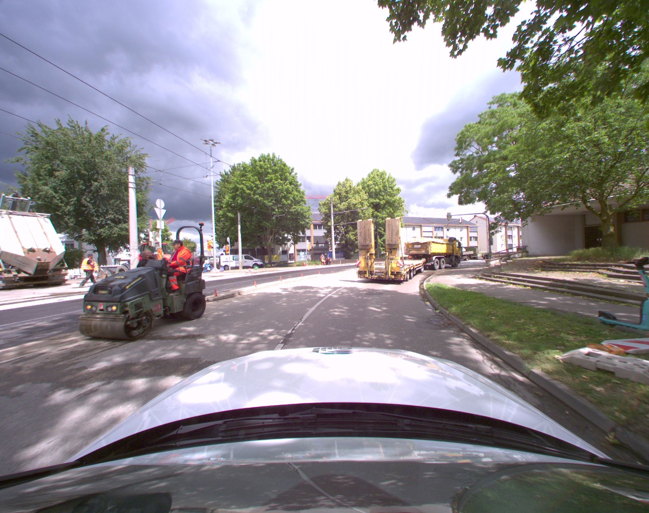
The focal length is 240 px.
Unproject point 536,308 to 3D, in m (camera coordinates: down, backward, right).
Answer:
(1.15, -5.28, 4.51)

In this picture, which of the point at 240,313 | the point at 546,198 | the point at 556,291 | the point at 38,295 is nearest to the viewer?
the point at 240,313

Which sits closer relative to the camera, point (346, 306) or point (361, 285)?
point (346, 306)

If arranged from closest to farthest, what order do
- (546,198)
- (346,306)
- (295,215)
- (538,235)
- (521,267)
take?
(346,306), (546,198), (521,267), (538,235), (295,215)

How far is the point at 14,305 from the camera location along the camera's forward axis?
825 cm

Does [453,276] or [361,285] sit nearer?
[361,285]

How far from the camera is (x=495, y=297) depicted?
6986 mm

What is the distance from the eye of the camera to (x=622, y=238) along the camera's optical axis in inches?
797

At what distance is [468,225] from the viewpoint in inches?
2597

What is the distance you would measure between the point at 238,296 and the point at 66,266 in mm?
12621

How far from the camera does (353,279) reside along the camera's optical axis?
15.3 m

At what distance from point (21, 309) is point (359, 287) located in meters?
11.6

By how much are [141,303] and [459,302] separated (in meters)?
7.57

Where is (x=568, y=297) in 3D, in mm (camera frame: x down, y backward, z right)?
(1188, -6832, 6746)

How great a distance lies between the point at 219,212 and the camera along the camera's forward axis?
3464cm

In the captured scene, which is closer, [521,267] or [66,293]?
[66,293]

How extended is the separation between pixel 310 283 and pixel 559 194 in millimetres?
13017

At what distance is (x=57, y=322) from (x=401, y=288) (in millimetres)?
11278

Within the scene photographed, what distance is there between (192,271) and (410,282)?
11.2 m

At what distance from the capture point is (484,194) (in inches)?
842

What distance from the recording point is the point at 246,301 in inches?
324

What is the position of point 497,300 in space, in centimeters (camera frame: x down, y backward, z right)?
(121, -656, 455)

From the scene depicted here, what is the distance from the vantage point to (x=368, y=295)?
929 cm
